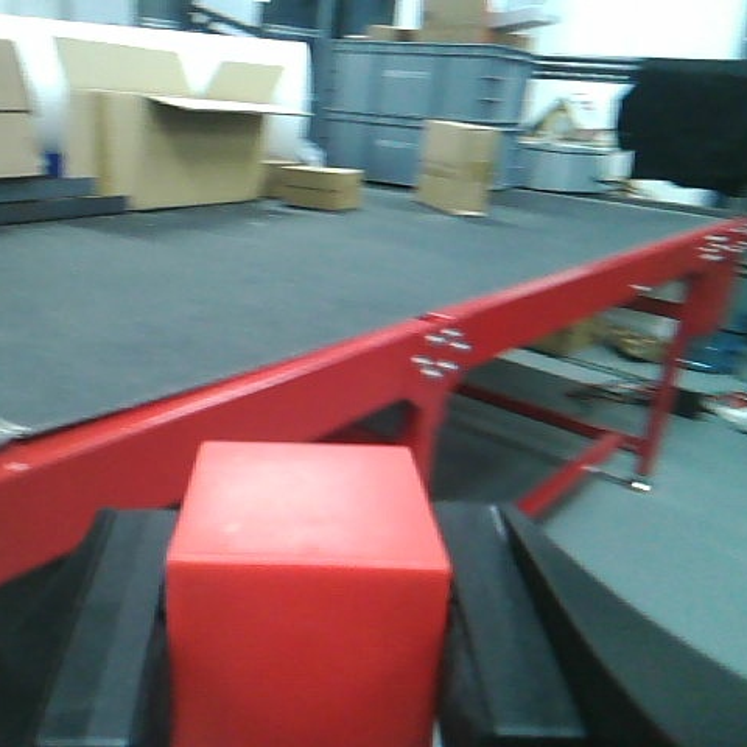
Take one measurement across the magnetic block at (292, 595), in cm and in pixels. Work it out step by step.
Actual span ≈ 3.4 cm
Edge pixels: (165, 595), (448, 595)
Apparent span = 448 − 165 = 283 px
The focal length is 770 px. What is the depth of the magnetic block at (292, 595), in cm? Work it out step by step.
Distance from the camera = focal length × actual span ÷ apparent span = 770 × 3.4 ÷ 283 = 9.3 cm
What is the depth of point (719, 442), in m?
2.633
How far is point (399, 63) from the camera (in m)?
2.517
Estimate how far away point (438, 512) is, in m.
0.108
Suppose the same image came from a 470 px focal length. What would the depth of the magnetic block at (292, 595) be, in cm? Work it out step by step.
Distance from the camera = focal length × actual span ÷ apparent span = 470 × 3.4 ÷ 283 = 5.6 cm
